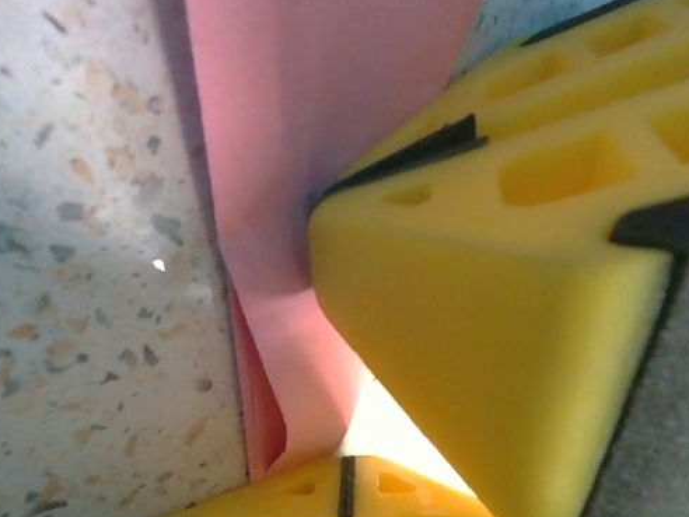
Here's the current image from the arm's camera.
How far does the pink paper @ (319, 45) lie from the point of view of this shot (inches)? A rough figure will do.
Roughly 2 in
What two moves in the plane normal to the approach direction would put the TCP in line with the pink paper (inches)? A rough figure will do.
0 in to the left, 3 in up
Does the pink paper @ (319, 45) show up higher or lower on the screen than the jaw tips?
Higher
